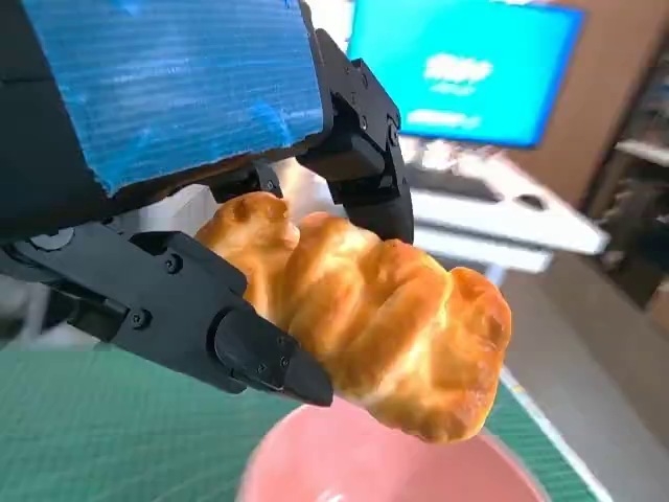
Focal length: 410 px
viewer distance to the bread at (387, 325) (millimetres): 123
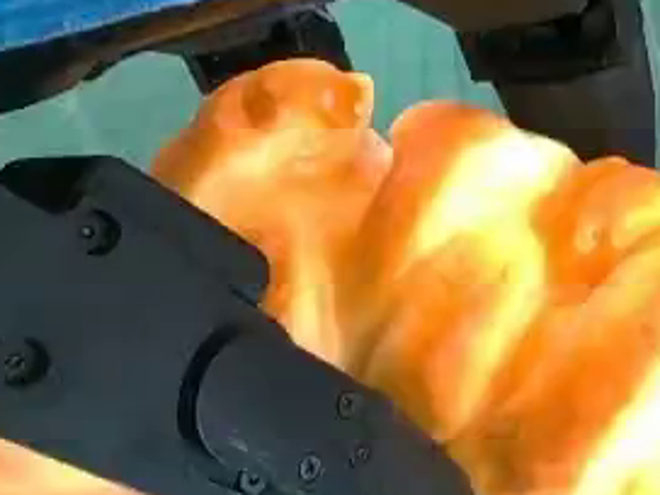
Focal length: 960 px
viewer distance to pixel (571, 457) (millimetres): 117
